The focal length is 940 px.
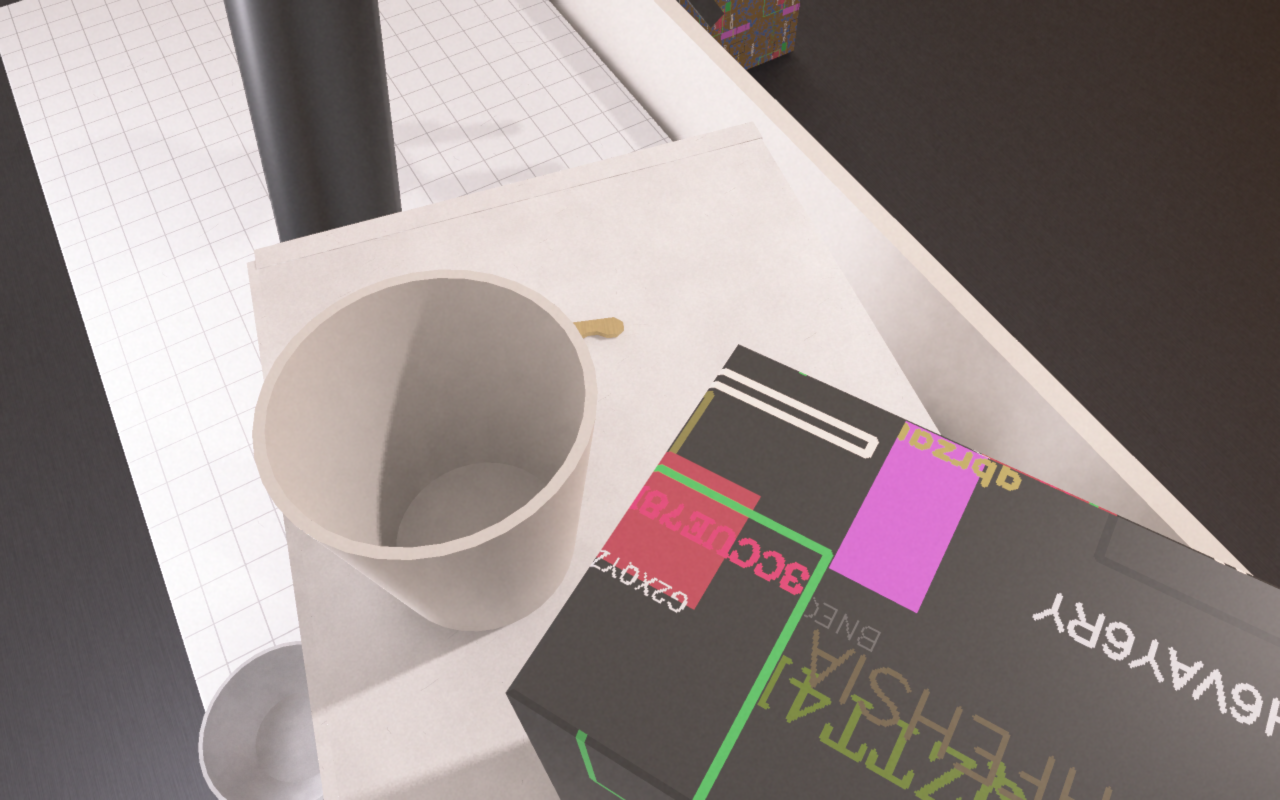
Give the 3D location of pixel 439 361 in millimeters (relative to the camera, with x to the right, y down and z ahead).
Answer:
(-59, -11, 275)

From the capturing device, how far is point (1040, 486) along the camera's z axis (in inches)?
4.87

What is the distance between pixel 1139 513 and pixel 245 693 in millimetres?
690

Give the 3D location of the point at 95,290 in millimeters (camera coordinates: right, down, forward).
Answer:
(-576, -116, 998)

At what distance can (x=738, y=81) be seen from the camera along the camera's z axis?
3.067ft

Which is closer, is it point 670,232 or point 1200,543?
point 670,232

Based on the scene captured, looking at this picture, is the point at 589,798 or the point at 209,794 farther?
the point at 209,794

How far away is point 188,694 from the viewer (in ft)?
4.751

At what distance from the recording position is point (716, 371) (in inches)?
13.14

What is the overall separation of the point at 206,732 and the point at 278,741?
0.175 ft

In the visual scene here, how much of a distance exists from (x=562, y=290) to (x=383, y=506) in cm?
11.1

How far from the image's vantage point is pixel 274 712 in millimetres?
747

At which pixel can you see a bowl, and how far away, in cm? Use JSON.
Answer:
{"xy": [262, 731], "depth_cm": 73.9}

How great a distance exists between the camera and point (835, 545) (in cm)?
12.0

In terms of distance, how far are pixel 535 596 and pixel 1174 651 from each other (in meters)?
0.190

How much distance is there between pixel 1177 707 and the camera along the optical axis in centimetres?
10.8

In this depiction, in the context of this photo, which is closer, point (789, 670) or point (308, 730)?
point (789, 670)

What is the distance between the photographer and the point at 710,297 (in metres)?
0.352
